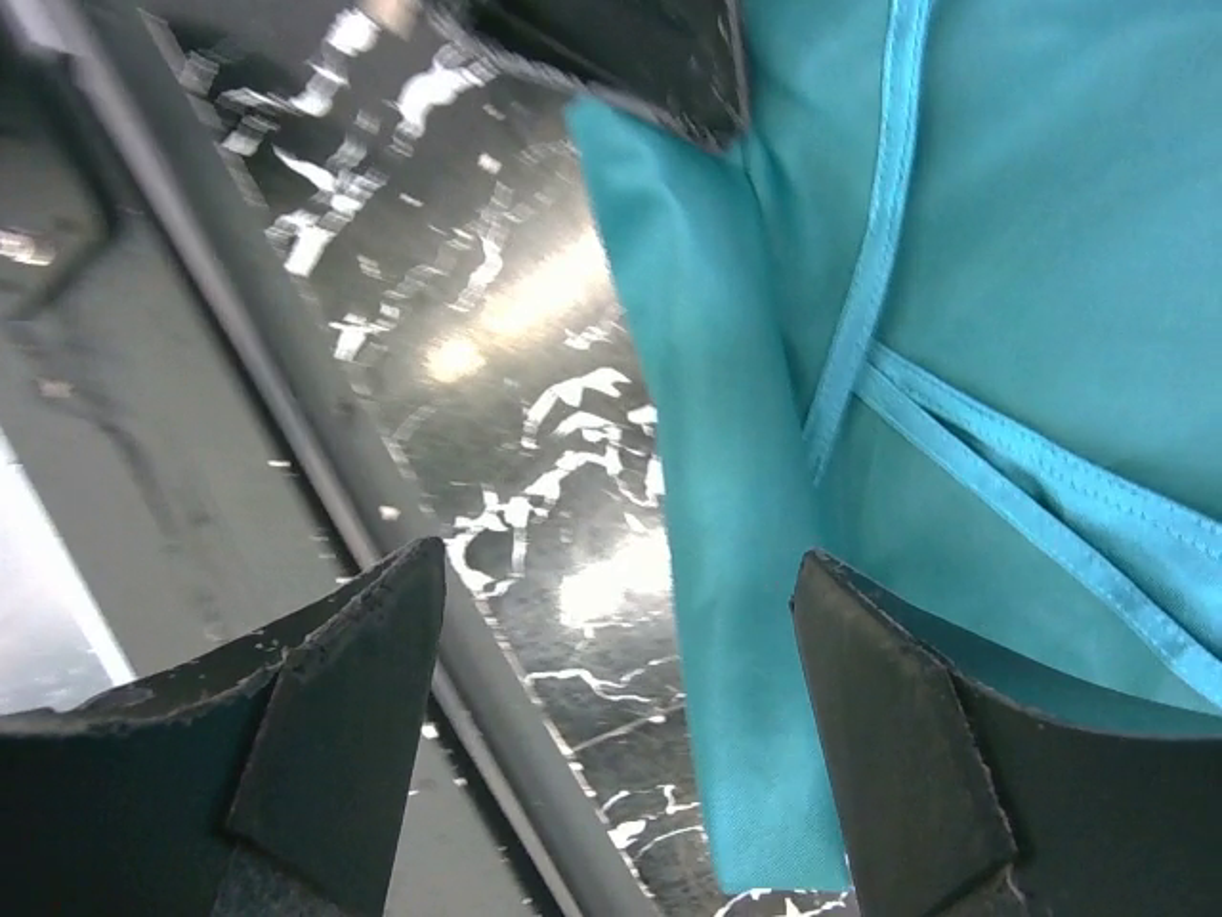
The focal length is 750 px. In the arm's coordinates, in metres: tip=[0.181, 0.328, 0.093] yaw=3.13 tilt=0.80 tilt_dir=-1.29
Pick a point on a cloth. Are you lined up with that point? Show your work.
Cloth: at (927, 314)
Where the gripper would land if lowered straight down: (670, 518)
Error right in the picture ≈ 0.065 m
Error up in the picture ≈ 0.054 m
Picture right, in the arm's axes = (cos(yaw), sin(yaw)) = (cos(3.13), sin(3.13)) = (-1.000, 0.012)
Picture up, in the arm's axes = (-sin(yaw), cos(yaw)) = (-0.012, -1.000)
Move = error right × picture right + error up × picture up = 0.065 × (-1.000, 0.012) + 0.054 × (-0.012, -1.000) = (-0.066, -0.053) m
Goal = tip + move = (0.181, 0.328) + (-0.066, -0.053) = (0.115, 0.275) m
Distance to move = √((-0.066)² + (-0.053)²) = 0.085 m
Lined up (within 0.02 m)? 0.085 ≥ 0.02, so no
